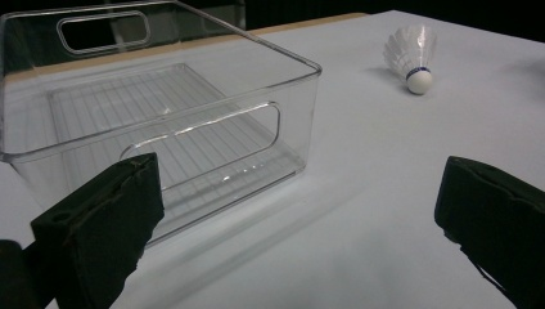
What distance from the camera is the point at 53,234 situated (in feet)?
0.178

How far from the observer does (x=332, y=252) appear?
16.0 cm

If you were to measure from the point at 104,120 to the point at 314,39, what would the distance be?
338 mm

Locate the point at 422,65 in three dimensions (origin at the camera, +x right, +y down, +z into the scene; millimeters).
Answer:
(170, -102, 316)

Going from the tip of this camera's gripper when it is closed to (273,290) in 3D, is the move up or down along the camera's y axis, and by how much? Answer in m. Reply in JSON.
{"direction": "down", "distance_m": 0.062}

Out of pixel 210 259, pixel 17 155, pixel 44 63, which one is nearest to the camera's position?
pixel 17 155

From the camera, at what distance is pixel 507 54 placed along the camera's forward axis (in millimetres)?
439

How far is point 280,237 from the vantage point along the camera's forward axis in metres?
0.167

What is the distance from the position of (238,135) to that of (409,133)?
0.157 m

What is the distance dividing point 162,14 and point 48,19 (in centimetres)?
11.1

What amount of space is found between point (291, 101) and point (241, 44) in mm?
100

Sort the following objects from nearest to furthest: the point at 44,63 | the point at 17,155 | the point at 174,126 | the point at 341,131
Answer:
the point at 17,155
the point at 174,126
the point at 341,131
the point at 44,63

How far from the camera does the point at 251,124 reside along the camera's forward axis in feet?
0.840

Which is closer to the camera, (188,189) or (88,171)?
(88,171)

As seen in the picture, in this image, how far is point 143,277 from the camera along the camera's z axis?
0.145 metres

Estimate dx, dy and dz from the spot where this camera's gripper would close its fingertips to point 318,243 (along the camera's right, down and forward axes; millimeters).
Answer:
(17, 45, 51)

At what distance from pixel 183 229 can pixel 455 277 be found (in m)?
0.157

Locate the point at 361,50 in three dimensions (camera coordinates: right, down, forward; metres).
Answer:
(0.136, -0.158, 0.424)

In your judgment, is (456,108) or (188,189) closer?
(188,189)

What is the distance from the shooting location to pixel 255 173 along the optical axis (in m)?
0.184

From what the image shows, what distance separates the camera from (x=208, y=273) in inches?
5.83

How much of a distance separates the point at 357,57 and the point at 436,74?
0.106m

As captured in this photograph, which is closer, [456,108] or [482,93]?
[456,108]

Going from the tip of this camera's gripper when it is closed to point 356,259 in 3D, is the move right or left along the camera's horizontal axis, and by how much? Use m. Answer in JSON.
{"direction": "right", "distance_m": 0.038}

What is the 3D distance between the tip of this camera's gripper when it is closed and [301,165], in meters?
0.094

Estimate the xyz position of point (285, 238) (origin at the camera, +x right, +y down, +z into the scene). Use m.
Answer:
(0.008, 0.050, 0.166)

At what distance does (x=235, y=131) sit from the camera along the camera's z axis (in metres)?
0.247
